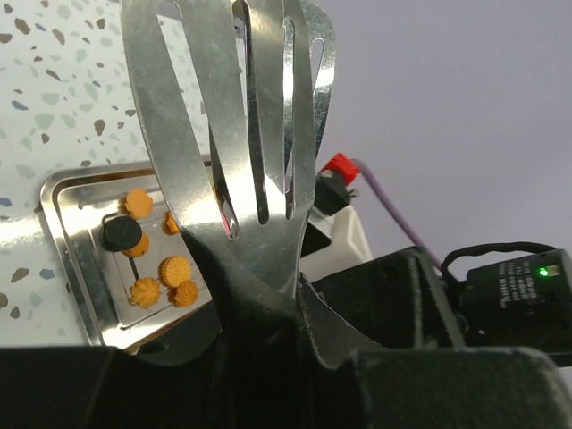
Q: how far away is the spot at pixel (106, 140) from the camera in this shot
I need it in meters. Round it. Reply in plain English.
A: Seen from the camera, the spot at pixel (106, 140) lies at a depth of 0.49 m.
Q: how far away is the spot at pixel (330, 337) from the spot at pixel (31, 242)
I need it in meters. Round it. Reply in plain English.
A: distance from the spot at pixel (31, 242) to the spot at pixel (330, 337) is roughly 0.44 m
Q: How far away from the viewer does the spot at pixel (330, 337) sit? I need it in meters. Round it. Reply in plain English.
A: Relative to the camera, the spot at pixel (330, 337) sits at a depth of 0.08 m.
